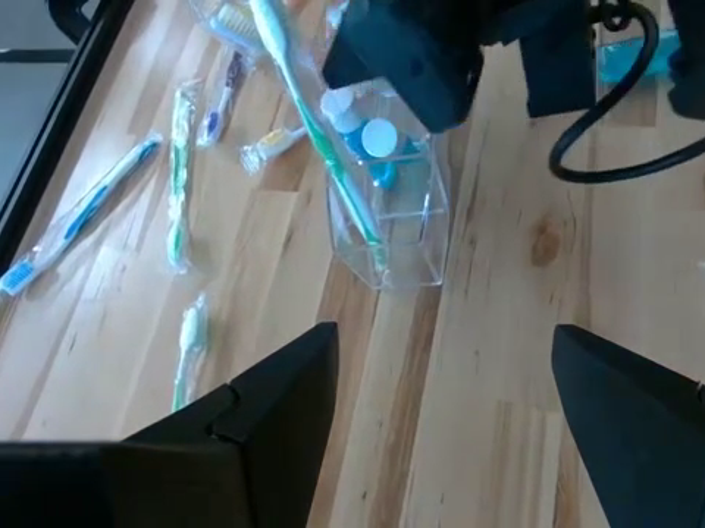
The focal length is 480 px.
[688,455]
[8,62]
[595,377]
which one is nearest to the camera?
[688,455]

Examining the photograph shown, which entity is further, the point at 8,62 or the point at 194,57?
the point at 8,62

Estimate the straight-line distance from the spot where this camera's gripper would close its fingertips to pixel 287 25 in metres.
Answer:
0.182

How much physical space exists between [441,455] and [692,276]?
19.5 centimetres

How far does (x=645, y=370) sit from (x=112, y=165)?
502mm

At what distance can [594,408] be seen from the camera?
0.080 meters

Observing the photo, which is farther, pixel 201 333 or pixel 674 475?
pixel 201 333

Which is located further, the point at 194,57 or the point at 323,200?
the point at 194,57

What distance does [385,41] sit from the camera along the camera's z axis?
15.8 cm

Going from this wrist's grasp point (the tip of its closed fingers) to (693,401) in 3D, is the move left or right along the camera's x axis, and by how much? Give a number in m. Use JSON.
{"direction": "right", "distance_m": 0.028}

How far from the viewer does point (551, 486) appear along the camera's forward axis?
0.875ft

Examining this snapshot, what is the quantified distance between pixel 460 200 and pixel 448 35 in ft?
0.650

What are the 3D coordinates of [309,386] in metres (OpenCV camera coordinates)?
(-0.007, 0.021, 0.084)

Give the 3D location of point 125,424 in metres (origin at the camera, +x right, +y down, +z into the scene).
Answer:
(-0.170, 0.122, 0.374)

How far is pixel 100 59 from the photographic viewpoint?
533 mm

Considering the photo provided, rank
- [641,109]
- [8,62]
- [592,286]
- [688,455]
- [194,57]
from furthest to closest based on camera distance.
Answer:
[8,62] > [194,57] > [641,109] > [592,286] > [688,455]

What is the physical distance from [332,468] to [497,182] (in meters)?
0.232

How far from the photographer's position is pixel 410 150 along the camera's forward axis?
307 mm

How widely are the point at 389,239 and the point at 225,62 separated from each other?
0.861 ft

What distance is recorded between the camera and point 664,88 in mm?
328

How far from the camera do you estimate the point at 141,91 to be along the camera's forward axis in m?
0.500

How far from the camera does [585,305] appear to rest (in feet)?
0.968

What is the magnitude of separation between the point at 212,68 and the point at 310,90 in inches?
11.07

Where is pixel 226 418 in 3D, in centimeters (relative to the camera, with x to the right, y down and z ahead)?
(-1.7, 2.1, 6.5)

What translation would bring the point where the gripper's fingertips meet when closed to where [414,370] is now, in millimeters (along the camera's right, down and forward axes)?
(22, 52, 210)

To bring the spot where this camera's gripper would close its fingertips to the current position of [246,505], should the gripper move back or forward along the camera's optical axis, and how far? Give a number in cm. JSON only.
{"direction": "back", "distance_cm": 4.7}

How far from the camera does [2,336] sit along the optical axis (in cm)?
44.4
